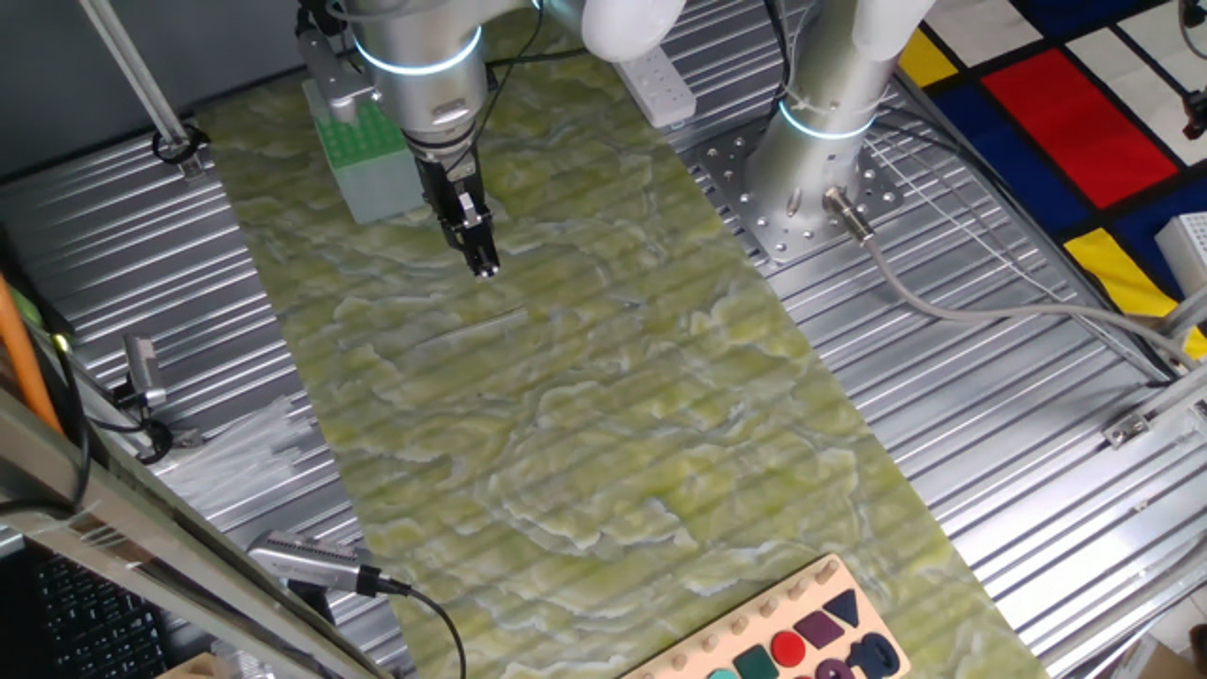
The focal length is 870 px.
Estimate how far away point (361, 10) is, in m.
0.638
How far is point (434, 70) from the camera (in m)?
0.687
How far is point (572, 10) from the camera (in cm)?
62.8
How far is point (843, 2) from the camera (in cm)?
90.9
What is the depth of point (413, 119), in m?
0.731
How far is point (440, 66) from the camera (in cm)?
68.7
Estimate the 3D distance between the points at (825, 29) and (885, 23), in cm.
7.5
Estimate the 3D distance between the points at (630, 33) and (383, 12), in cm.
17.9
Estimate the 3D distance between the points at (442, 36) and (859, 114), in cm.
58.2
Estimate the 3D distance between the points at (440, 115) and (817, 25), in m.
0.479
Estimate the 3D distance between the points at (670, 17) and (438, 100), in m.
0.200
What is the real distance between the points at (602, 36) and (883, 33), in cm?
43.4
